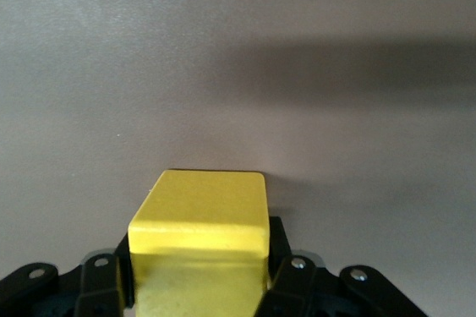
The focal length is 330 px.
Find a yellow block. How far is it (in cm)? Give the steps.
Position in the image: (198, 232)
Edge pixels: (129, 243), (268, 243)
Size in pixels = 268 − 129 = 139 px
Real size ≈ 4.8 cm
Depth = focal length × real size / size in pixels = 330 × 4.8 / 139 = 11.4 cm
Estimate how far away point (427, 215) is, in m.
0.160
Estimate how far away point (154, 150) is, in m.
0.159
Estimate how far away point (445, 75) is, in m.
0.144
